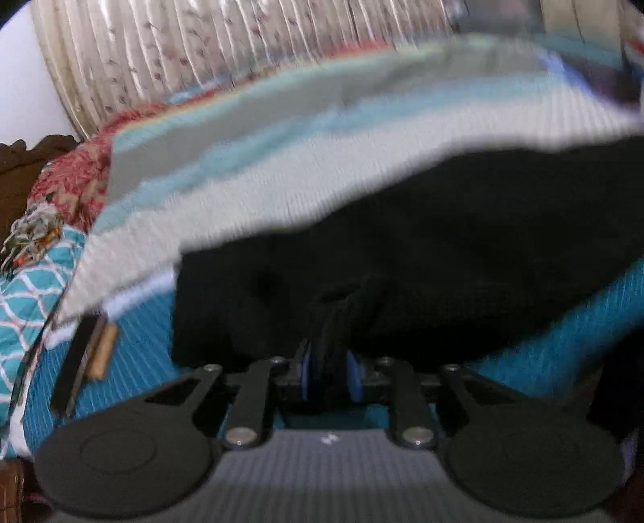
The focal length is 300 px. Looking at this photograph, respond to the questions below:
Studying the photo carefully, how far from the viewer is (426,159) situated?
0.372m

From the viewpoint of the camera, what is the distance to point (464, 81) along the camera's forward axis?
0.539m

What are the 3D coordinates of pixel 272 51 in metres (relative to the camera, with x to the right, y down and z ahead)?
(-0.242, -0.958, 1.000)

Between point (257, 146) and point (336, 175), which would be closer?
point (336, 175)

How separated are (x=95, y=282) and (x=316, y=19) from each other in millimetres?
1266

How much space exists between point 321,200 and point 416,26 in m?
1.274

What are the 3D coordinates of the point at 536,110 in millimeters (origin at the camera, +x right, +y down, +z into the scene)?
(408, -326, 414)

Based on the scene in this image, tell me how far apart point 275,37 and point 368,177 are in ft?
3.564

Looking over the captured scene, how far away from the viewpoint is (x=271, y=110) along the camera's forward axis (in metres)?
0.597

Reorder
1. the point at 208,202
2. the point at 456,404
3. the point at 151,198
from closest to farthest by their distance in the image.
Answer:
the point at 456,404 < the point at 208,202 < the point at 151,198

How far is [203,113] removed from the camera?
67.0cm

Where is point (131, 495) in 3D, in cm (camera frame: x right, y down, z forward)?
(-3.6, 4.0, 3.4)

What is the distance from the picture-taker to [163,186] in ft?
1.826

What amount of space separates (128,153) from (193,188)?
1.152 feet

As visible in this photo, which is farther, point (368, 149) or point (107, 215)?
point (107, 215)

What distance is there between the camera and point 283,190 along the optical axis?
0.409 m

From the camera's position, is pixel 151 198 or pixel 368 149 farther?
pixel 151 198

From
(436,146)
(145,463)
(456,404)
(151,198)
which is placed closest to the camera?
(145,463)

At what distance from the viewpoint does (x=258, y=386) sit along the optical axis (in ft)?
0.266

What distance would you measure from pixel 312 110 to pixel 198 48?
34.27 inches

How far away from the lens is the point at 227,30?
881mm

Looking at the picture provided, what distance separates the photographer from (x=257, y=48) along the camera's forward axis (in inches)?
38.33

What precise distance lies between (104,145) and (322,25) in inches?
38.74
